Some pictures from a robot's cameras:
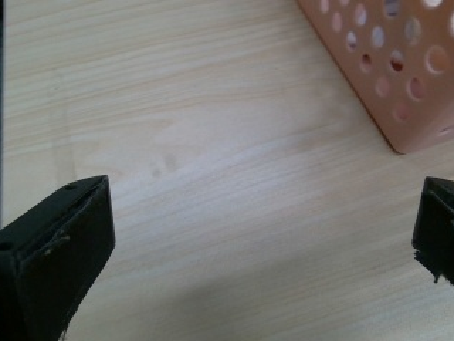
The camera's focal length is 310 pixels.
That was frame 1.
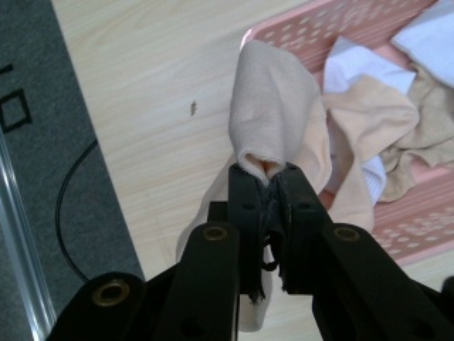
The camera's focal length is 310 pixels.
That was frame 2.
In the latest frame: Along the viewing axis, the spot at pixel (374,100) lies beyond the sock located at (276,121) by 15.7 centimeters.
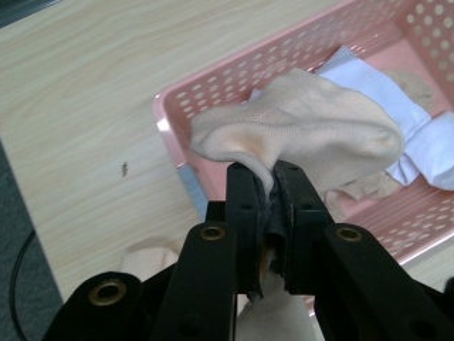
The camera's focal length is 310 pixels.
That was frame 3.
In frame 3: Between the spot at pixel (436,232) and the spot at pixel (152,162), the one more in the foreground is the spot at pixel (436,232).
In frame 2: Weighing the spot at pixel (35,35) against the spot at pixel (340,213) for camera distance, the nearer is the spot at pixel (340,213).
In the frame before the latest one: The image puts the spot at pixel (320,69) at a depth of 31.0 centimeters.
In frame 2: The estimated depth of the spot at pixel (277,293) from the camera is 31.9 centimeters.
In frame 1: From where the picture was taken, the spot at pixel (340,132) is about 15.8 centimeters away.
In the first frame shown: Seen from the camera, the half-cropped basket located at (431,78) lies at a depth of 11.0 centimeters.
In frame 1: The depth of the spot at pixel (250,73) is 17.7 centimeters.
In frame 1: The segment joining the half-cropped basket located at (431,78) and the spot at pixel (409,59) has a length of 1.3 centimeters.
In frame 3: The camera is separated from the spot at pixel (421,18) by 31.0 centimeters.
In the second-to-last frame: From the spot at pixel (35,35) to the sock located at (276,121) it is 119.1 centimeters.
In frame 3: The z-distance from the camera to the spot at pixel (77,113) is 34.5 centimeters.
